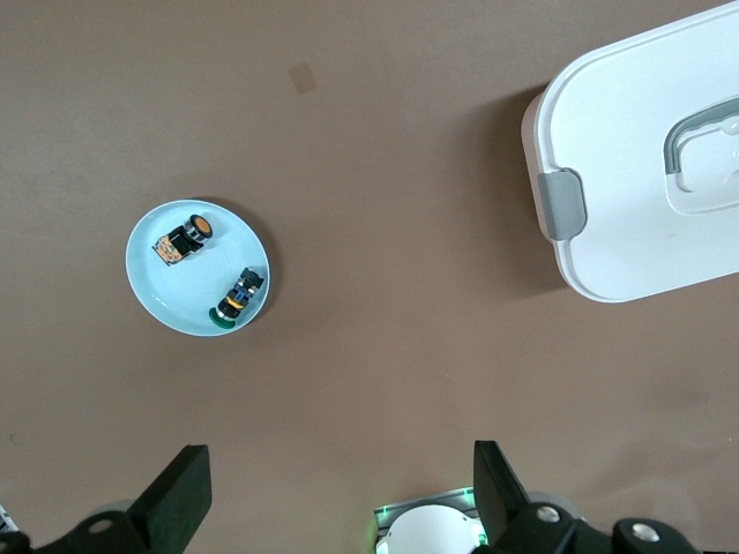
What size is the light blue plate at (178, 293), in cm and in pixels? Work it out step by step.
Real size ~ 18.4 cm
Edges: (126, 267), (268, 267)
Apparent size = 268 - 126 = 142 px
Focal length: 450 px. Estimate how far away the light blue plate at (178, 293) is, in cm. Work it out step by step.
Distance from the camera = focal length * real size / apparent size = 450 * 18.4 / 142 = 58.3 cm
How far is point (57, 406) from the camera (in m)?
0.666
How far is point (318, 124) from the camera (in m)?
0.531
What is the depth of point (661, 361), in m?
0.638
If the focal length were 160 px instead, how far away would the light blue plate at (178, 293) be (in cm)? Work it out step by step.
Distance from the camera = focal length * real size / apparent size = 160 * 18.4 / 142 = 20.7 cm
